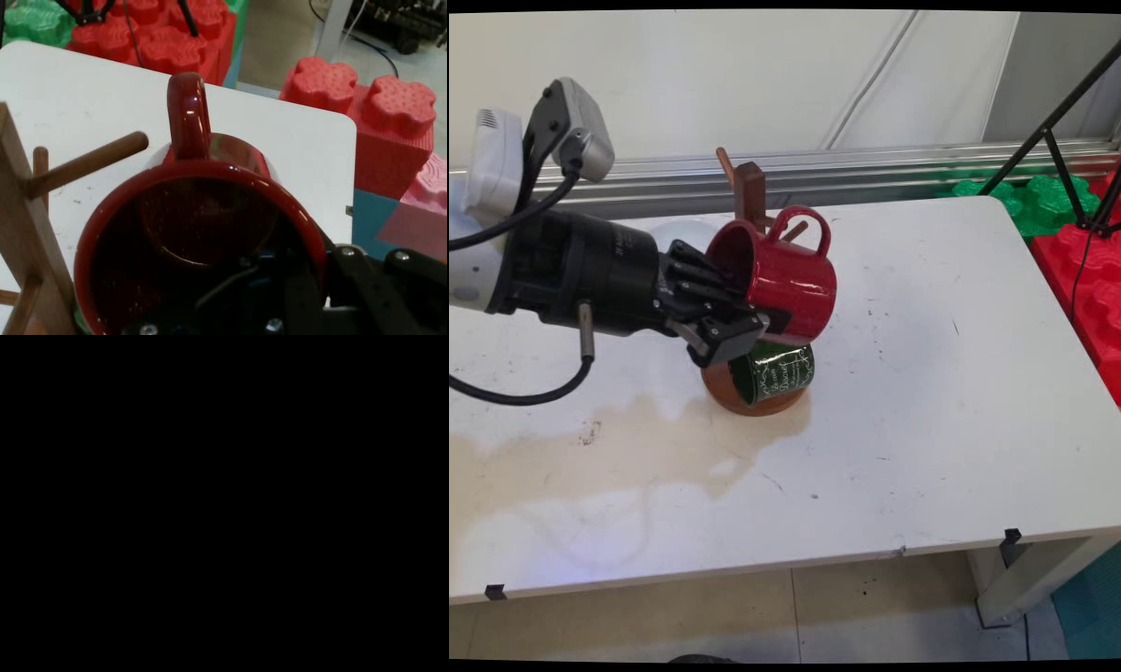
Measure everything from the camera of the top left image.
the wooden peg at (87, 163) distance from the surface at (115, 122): 422 mm
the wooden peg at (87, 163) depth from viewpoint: 201 mm
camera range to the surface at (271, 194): 142 mm
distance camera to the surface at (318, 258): 143 mm
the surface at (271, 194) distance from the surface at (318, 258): 27 mm
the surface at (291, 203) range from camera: 143 mm
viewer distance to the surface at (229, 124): 629 mm
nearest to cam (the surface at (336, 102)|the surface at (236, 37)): the surface at (336, 102)
